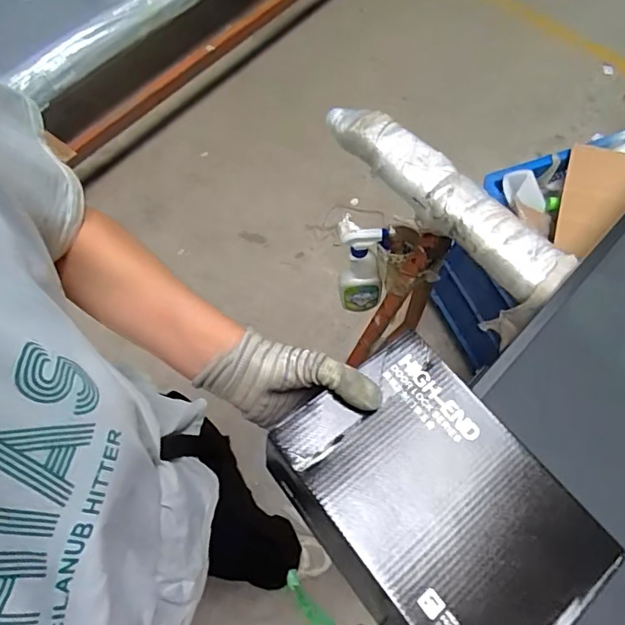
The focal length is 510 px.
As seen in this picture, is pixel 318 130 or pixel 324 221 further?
pixel 318 130

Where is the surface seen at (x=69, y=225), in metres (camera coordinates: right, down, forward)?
(-0.183, -0.065, 0.383)

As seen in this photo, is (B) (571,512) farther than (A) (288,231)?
No

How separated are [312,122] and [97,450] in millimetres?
1866

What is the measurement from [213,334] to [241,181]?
146.9 cm

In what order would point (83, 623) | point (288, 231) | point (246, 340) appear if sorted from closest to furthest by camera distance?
point (83, 623), point (246, 340), point (288, 231)

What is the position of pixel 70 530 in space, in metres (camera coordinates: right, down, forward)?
(-0.133, 0.120, 0.278)

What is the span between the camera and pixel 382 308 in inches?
39.23

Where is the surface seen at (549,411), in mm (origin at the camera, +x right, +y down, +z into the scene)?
(299, 125, 641)

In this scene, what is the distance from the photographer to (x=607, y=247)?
696 mm

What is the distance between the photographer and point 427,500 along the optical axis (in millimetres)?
364

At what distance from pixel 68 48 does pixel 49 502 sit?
1.62 meters

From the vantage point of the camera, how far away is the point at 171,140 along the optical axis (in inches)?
69.67

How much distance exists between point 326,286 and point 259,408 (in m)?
1.25

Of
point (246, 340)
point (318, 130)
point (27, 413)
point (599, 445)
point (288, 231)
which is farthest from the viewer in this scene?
point (318, 130)

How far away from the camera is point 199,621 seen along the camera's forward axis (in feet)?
3.64

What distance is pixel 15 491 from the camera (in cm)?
25.2

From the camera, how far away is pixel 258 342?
40.1cm

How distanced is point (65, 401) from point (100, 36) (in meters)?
1.59

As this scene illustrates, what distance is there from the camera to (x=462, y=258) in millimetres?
1413

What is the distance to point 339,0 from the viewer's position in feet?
7.01

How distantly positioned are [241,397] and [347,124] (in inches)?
21.73

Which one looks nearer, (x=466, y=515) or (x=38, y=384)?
(x=38, y=384)
